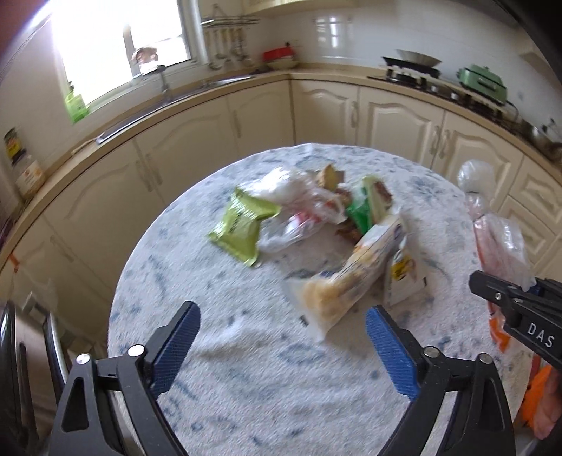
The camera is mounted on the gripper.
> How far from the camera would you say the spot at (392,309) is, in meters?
0.177 meters.
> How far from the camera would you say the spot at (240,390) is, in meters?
0.144 meters.
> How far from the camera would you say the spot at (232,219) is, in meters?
0.231 meters.
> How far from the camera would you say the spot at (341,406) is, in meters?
0.129 meters.
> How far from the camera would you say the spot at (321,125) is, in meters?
1.008 meters.
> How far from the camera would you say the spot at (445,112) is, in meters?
0.558 meters.
